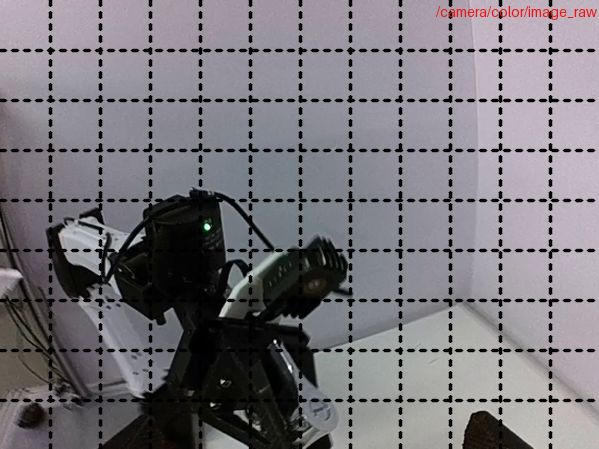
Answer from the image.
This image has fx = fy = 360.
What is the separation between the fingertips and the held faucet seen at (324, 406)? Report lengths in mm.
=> 114
